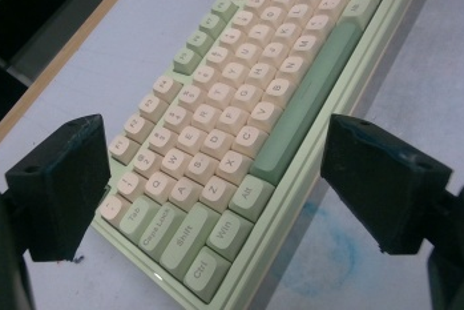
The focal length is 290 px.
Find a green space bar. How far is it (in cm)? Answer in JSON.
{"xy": [274, 158], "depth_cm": 16.0}
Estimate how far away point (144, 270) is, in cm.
16.8
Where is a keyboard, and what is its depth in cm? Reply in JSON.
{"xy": [216, 148], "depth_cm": 17.9}
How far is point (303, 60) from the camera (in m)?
0.18
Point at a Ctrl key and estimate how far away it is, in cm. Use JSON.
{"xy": [208, 272], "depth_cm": 14.5}
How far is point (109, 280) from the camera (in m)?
0.20
